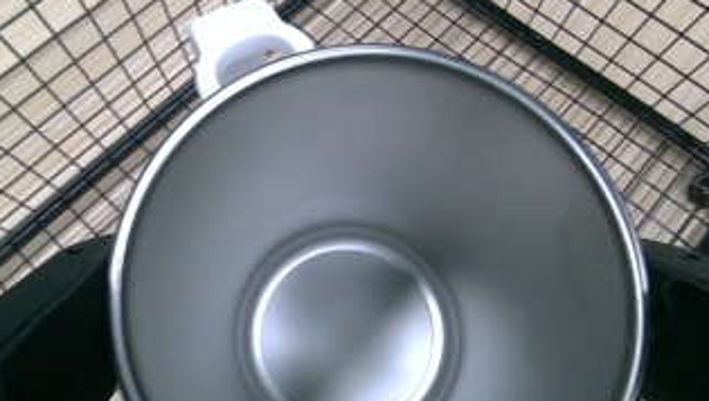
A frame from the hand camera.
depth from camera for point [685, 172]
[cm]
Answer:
About 21.3 centimetres from the camera.
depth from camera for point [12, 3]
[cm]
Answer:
About 23.8 centimetres from the camera.
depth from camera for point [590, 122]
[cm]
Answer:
About 22.1 centimetres from the camera.
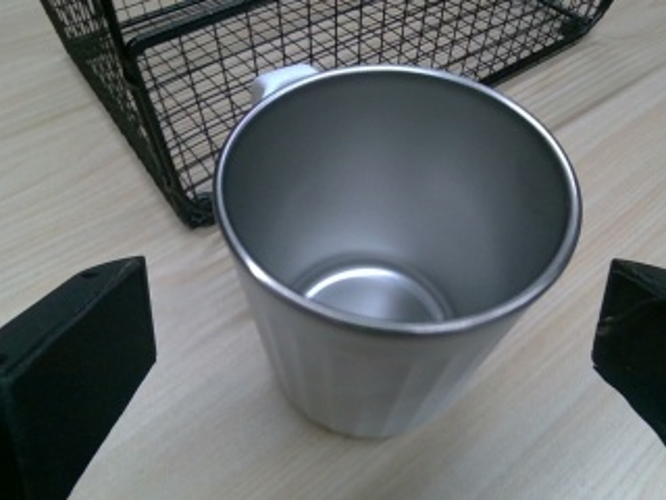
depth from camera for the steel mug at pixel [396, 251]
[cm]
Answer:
About 18.9 centimetres from the camera.
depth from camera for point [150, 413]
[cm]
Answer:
About 17.3 centimetres from the camera.
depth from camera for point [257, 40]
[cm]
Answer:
About 32.2 centimetres from the camera.
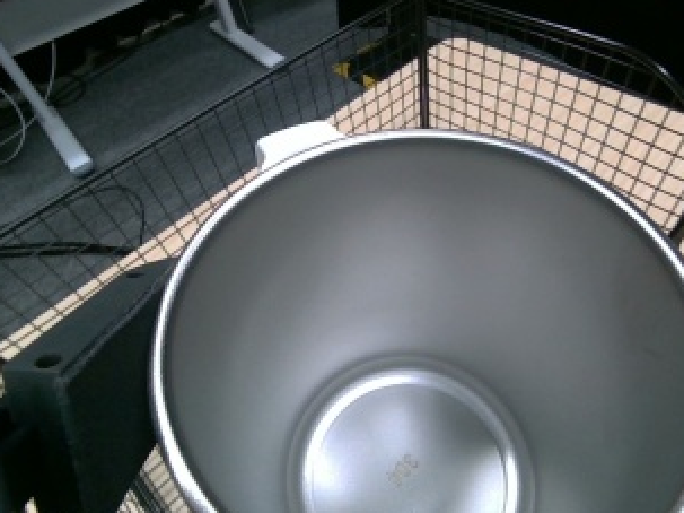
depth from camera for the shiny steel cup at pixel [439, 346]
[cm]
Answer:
About 11.2 centimetres from the camera.
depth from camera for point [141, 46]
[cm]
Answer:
About 202.2 centimetres from the camera.
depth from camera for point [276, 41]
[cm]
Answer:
About 190.7 centimetres from the camera.
